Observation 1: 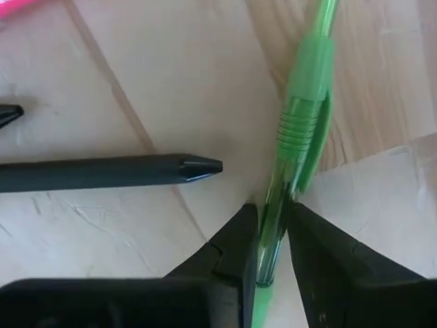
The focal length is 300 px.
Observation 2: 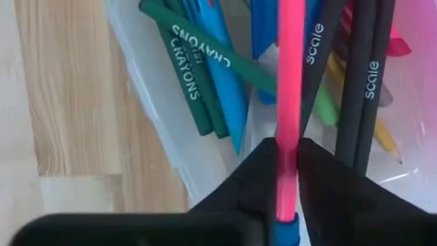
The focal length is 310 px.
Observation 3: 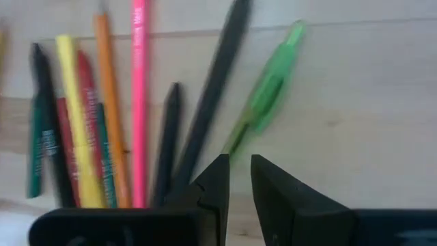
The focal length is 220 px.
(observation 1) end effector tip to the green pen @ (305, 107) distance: 5 centimeters
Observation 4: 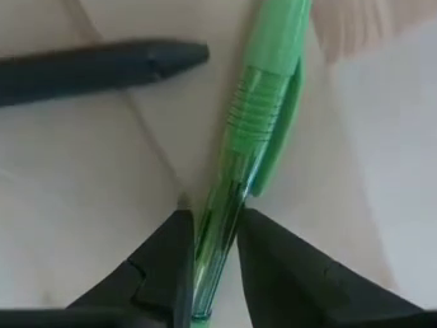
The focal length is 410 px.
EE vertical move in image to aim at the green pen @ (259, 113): Up
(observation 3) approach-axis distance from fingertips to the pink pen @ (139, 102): 4 centimeters
